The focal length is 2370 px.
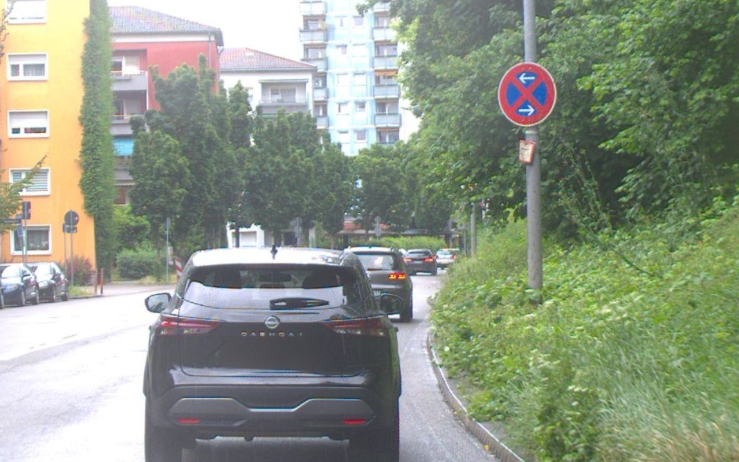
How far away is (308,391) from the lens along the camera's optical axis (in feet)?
51.7

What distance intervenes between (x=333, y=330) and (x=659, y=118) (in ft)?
39.1

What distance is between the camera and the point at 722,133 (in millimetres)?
26480

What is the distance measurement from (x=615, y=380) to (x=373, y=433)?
1.86 metres

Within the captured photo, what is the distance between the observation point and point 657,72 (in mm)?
27628

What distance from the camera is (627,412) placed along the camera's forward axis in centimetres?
1439

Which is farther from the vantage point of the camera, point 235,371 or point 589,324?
point 589,324

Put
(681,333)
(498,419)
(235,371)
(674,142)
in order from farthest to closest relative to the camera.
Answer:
(674,142) > (498,419) > (681,333) > (235,371)

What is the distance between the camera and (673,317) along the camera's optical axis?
1820 cm

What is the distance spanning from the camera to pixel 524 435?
17190 millimetres

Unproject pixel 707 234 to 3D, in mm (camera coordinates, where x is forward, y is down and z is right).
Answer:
(25917, 45, 3669)

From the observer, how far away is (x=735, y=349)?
15999mm

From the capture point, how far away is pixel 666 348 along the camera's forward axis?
15067mm

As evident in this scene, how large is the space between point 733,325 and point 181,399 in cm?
410

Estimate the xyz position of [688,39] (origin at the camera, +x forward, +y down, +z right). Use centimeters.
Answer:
(2738, -218, 364)

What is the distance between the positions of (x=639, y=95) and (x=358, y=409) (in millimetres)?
12719

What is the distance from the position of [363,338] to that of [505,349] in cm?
689

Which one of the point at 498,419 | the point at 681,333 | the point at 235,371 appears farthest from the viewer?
the point at 498,419

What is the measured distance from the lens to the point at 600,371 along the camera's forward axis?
50.5 ft

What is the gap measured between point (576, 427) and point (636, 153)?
703 inches

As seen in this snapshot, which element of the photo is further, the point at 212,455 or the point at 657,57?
the point at 657,57

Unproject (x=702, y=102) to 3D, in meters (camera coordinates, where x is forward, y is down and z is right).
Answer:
(26.89, -1.43, 3.74)
